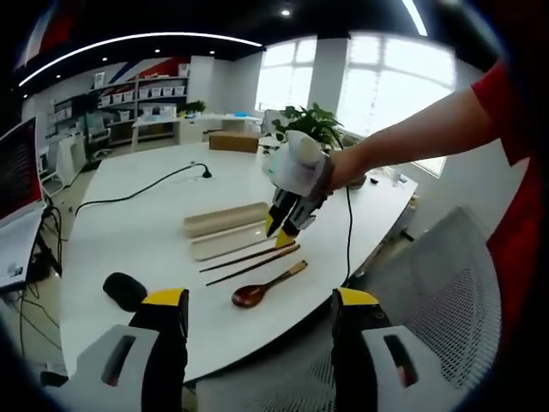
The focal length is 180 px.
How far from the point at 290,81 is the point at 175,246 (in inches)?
166.86

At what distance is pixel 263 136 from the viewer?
117.5 centimetres

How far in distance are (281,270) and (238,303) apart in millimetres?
123

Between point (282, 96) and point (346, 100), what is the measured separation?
1.775 metres

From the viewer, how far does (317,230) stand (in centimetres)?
49.4

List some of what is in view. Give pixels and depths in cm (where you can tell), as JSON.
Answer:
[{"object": "brown wooden spoon", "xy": [260, 290], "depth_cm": 29.6}, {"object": "black cable", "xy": [146, 187]}, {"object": "case", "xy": [227, 230], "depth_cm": 44.3}, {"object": "potted plant", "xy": [310, 123], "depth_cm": 98.7}, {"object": "black mouse", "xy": [124, 290], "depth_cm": 21.5}, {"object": "grey mesh chair", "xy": [429, 283]}]

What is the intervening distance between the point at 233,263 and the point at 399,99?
2.825 metres

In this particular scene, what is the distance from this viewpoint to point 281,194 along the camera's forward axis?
0.305 m

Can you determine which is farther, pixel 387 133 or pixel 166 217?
pixel 166 217

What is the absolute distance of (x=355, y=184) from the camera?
791 millimetres

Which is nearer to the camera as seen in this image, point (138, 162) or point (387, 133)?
point (387, 133)

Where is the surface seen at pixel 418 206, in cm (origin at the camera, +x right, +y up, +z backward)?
(196.6, 1.7, -176.9)

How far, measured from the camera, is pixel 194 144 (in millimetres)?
1114

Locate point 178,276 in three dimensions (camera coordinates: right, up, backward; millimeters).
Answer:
(-170, -132, -301)

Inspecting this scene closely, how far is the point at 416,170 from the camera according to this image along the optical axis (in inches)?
67.82

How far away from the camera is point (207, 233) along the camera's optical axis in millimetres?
416

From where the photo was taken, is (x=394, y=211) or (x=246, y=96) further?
(x=246, y=96)

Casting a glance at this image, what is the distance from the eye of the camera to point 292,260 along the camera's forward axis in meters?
0.387
